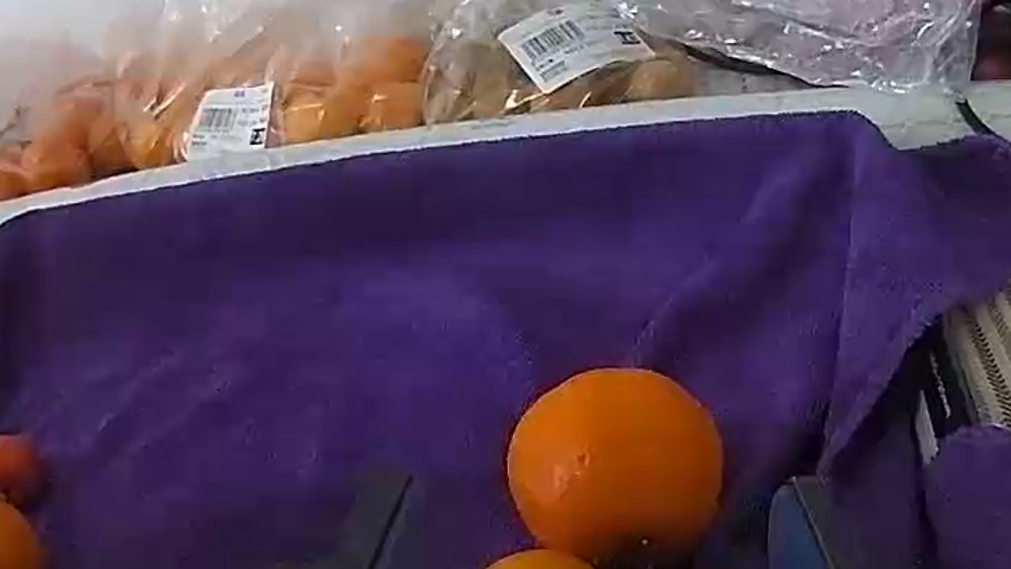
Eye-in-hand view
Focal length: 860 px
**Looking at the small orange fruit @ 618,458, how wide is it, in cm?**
Around 4.1cm, I'd say.

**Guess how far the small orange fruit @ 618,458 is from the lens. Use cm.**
Estimated at 15.5cm.

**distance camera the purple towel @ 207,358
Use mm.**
Around 255mm.

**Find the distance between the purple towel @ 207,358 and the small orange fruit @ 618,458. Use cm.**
Approximately 16.4cm.

